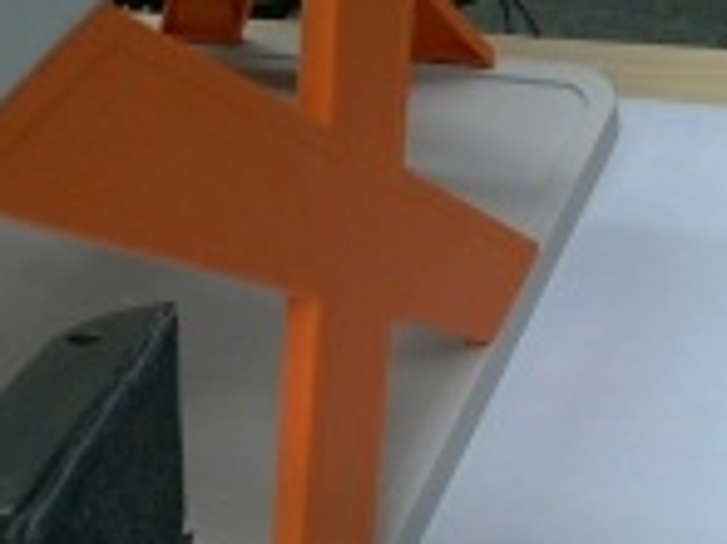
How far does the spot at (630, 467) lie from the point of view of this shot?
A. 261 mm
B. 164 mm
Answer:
A
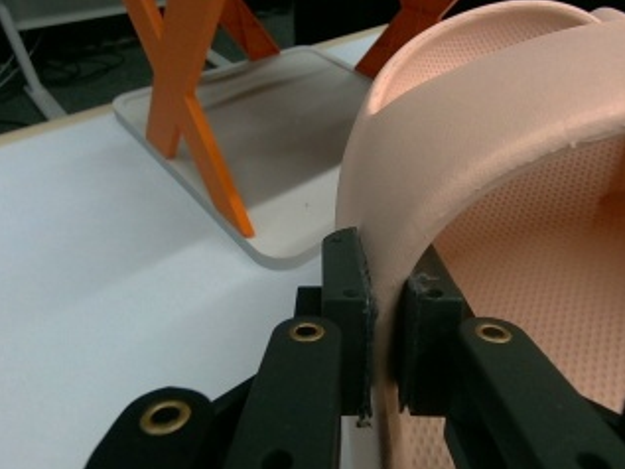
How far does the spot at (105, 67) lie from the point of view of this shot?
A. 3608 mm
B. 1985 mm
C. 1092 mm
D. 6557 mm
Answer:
B
